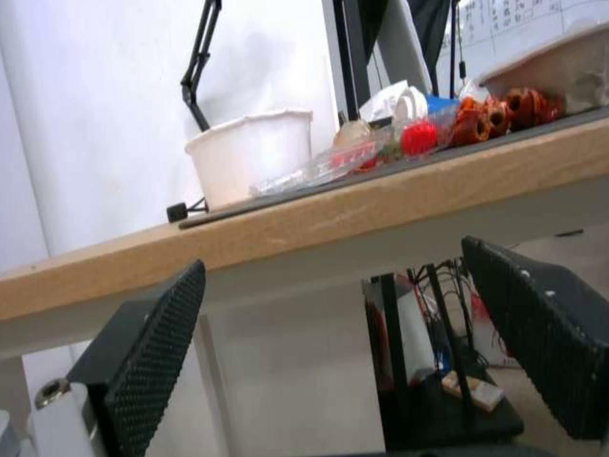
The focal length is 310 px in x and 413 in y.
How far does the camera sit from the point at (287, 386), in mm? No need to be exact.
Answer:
About 940 millimeters.
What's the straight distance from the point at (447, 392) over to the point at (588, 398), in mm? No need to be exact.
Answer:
About 1244 millimeters.
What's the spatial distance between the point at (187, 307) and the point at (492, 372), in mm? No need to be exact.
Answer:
About 1528 millimeters.
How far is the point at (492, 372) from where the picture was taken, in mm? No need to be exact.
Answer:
About 1307 millimeters.
